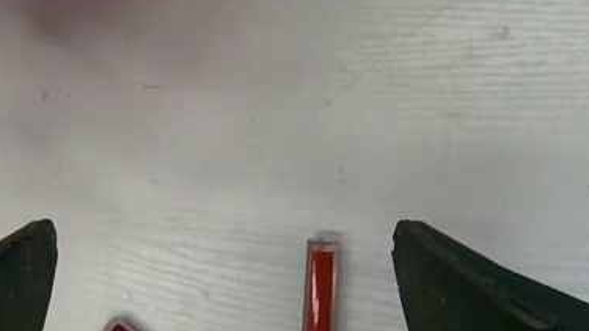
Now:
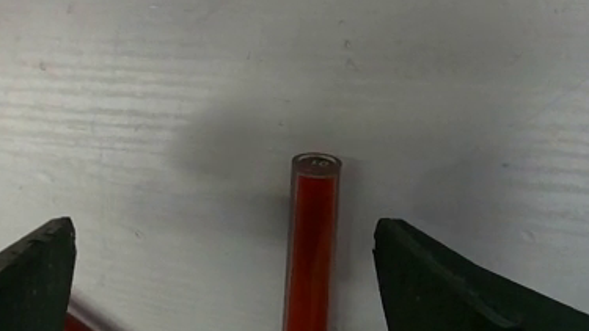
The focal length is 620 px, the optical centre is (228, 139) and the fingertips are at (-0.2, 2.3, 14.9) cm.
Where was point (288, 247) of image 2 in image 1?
[304, 299]
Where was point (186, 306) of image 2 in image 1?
out of view
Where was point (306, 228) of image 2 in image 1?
[317, 285]
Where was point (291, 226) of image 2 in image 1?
[306, 284]
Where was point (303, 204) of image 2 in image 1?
[315, 269]
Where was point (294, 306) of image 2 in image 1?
out of view
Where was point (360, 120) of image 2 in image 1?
[350, 216]
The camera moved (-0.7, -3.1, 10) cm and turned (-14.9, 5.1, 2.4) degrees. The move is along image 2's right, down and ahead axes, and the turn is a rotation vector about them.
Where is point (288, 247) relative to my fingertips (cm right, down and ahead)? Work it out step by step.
In image 1: (304, 299)
Lens distortion: small
With the camera's turn undone = (304, 299) rotated by (14.9, -5.1, -2.4) degrees = (250, 132)
Parallax in y = 132 - 247 = -115 px
Pixels from centre = 132 - 139 = -7 px
Depth = (focal length * move down - pixels from centre * move ahead) / parallax = (620 * (-3.1) - (-7) * 10) / (-115) = (-1922 - (-70)) / (-115) = -1852 / (-115) = 16.1 cm
Right of the camera = (x - centre x) * depth / focal length = (288 - 228) * 16.1 / 620 = 1.6 cm
Down from the camera = (y - centre y) * depth / focal length = (247 - 139) * 16.1 / 620 = 2.8 cm
From the fingertips = (right, down, depth) - fingertips = (1.6, 2.8, 16.1) - (-0.2, 2.3, 14.9) = (1.8, 0.5, 1.2) cm
Between the fingers? maybe
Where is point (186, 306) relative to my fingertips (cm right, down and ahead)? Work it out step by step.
In image 1: out of view, so can't triangulate
Estimated depth ≈ 18.9 cm
Right of the camera = (x - centre x) * depth / focal length = (186 - 228) * 18.9 / 620 = -1.3 cm
Down from the camera = (y - centre y) * depth / focal length = (306 - 139) * 18.9 / 620 = 5.1 cm
From the fingertips = (right, down, depth) - fingertips = (-1.3, 5.1, 18.9) - (-0.2, 2.3, 14.9) = (-1.1, 2.8, 4.0) cm
Between the fingers? no
